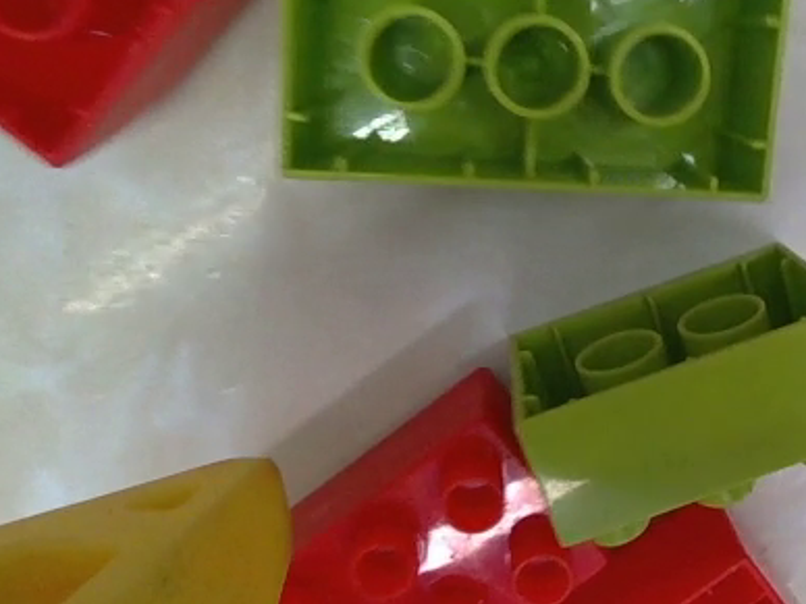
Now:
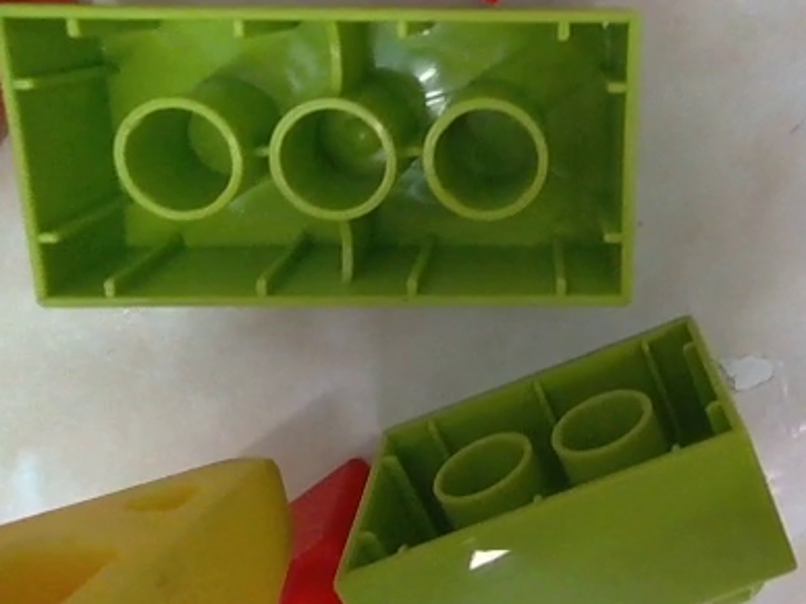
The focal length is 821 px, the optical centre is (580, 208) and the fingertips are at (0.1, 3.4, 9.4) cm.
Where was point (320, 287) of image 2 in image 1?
[514, 176]
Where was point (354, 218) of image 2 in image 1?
[548, 119]
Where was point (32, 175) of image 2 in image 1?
[291, 63]
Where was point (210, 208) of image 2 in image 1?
[434, 101]
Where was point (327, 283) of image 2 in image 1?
[516, 174]
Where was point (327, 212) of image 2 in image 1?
[528, 111]
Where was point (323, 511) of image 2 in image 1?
[472, 401]
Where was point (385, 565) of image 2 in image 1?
[555, 413]
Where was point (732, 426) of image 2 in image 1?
out of view
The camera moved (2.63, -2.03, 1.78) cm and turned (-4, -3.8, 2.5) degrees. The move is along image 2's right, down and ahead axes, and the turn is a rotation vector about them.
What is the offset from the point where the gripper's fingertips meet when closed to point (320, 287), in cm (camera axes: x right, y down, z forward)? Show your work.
In image 1: (514, 176)
Lens distortion: small
Without the rotation = (514, 176) rotated by (4, 3.8, -2.5) degrees = (566, 120)
Disparity in x = 566 − 320 = 246 px
Pixels from centre = 566 − 580 = -14 px
Depth = (focal length × move right − pixels from centre × move ahead) ÷ disparity = (821 × 2.63 − (-14) × 1.78) ÷ 246 = (2159.23 − (-24.92)) ÷ 246 = 2184.15 ÷ 246 = 8.9 cm
Right of the camera = (x − centre x) × depth ÷ focal length = (320 − 580) × 8.9 ÷ 821 = -2.8 cm
Down from the camera = (y − centre y) × depth ÷ focal length = (287 − 208) × 8.9 ÷ 821 = 0.9 cm
Offset = (right, down, depth) − fingertips = (-2.8, 0.9, 8.9) − (0.1, 3.4, 9.4) = (-2.9, -2.5, -0.5) cm
Would closing now pinch that exact spot? no
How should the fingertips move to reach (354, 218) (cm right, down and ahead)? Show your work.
In image 1: (548, 119)
Lens distortion: small
Without the rotation = (548, 119) rotated by (4, 3.8, -2.5) degrees = (597, 61)
Disparity in x = 597 − 354 = 243 px
Pixels from centre = 597 − 580 = 17 px
Depth = (focal length × move right − pixels from centre × move ahead) ÷ disparity = (821 × 2.63 − 17 × 1.78) ÷ 243 = (2159.23 − 30.26) ÷ 243 = 2128.97 ÷ 243 = 8.8 cm
Right of the camera = (x − centre x) × depth ÷ focal length = (354 − 580) × 8.8 ÷ 821 = -2.4 cm
Down from the camera = (y − centre y) × depth ÷ focal length = (218 − 208) × 8.8 ÷ 821 = 0.1 cm
Offset = (right, down, depth) − fingertips = (-2.4, 0.1, 8.8) − (0.1, 3.4, 9.4) = (-2.5, -3.3, -0.6) cm
Would closing now pinch that exact spot? no
